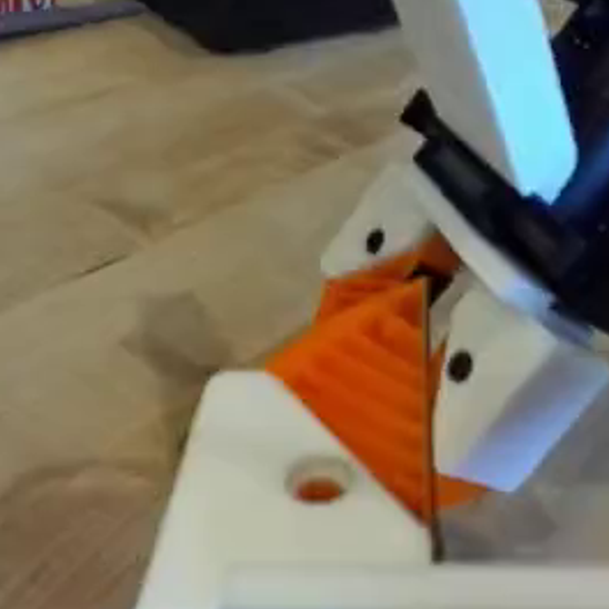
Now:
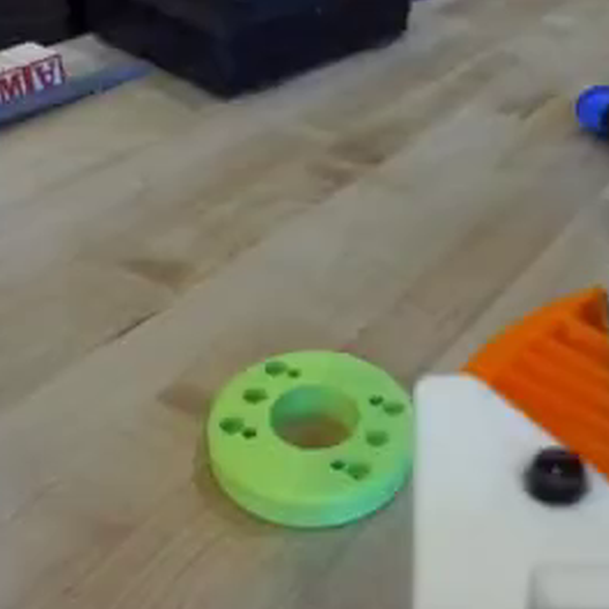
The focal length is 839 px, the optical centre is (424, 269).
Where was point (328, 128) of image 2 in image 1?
[319, 100]
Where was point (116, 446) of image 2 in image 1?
[71, 384]
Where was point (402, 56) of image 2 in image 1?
[399, 43]
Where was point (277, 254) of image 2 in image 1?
[256, 218]
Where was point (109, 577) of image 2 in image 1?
[51, 517]
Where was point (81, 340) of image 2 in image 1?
[46, 272]
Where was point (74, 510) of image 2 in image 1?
[21, 444]
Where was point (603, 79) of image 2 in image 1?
hidden
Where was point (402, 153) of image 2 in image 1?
[390, 138]
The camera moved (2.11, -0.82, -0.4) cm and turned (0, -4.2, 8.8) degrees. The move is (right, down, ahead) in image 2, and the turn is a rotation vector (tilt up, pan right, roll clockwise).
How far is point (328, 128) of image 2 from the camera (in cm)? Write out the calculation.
Same point in image 1: (319, 100)
Lens distortion: small
Corrected for the turn = (319, 100) rotated by (0, 4.2, -8.8) degrees = (356, 114)
Shift in x = 356 − 328 = 28 px
Pixels from centre = 356 − 424 = -68 px
Depth = (focal length × move right − pixels from centre × move ahead) ÷ shift = (839 × 2.11 − (-68) × (-0.4)) ÷ 28 = (1770.29 − 27.2) ÷ 28 = 1743.09 ÷ 28 = 62.3 cm
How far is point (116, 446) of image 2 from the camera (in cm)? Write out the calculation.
Same point in image 1: (71, 384)
Lens distortion: small
Corrected for the turn = (71, 384) rotated by (0, 4.2, -8.8) degrees = (162, 428)
Shift in x = 162 − 116 = 46 px
Pixels from centre = 162 − 424 = -262 px
Depth = (focal length × move right − pixels from centre × move ahead) ÷ shift = (839 × 2.11 − (-262) × (-0.4)) ÷ 46 = (1770.29 − 104.8) ÷ 46 = 1665.49 ÷ 46 = 36.2 cm
